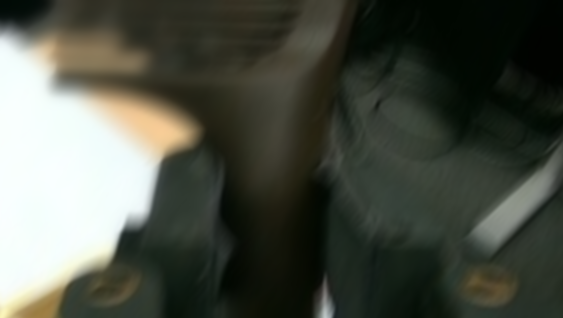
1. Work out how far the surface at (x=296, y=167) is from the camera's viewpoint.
Approx. 3.8 inches.
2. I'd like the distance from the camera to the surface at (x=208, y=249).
Approx. 2.9 inches.
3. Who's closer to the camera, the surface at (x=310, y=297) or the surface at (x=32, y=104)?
The surface at (x=310, y=297).
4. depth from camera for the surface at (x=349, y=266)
Approx. 3.4 inches.
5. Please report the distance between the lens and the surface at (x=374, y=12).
Approx. 75.2 inches.
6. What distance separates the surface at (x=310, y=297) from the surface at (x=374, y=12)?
Approx. 74.4 inches.
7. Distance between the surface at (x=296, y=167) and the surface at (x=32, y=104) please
Approx. 15.9 inches.
